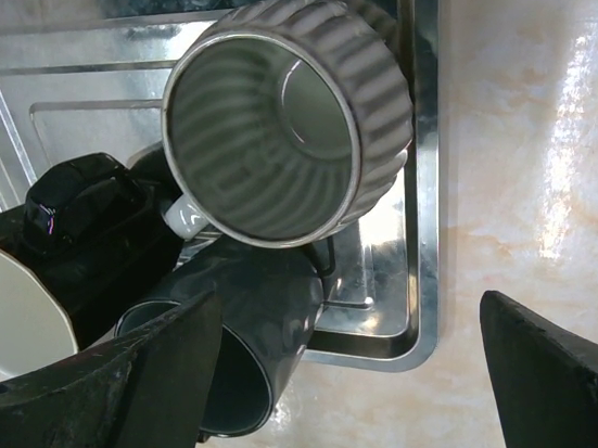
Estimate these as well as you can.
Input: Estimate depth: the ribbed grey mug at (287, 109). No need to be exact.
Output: 0.25 m
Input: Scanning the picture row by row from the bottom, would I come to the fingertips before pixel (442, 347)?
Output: no
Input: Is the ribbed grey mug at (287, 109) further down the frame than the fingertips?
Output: no
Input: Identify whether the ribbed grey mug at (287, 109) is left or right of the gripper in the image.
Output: left
